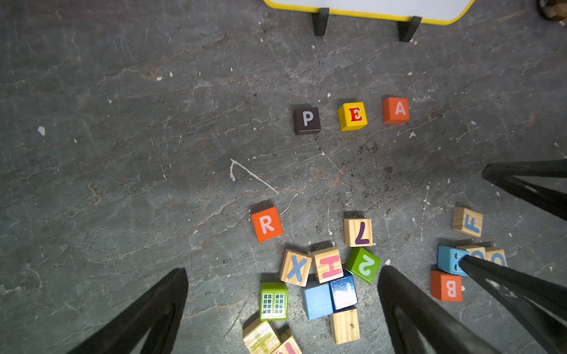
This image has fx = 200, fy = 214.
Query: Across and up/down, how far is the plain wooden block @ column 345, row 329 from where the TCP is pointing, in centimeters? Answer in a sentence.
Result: To face the plain wooden block @ column 345, row 329 head-on, the hand should translate 6.9 cm right and 15.9 cm down.
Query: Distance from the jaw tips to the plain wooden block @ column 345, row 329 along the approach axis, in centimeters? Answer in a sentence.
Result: The approach depth from the fingertips to the plain wooden block @ column 345, row 329 is about 5.7 cm.
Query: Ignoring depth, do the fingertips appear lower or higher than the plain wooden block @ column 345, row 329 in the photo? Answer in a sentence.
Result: In the photo, the fingertips appear higher than the plain wooden block @ column 345, row 329.
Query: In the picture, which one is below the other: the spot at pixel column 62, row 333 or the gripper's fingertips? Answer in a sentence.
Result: In the picture, the spot at pixel column 62, row 333 is below the gripper's fingertips.
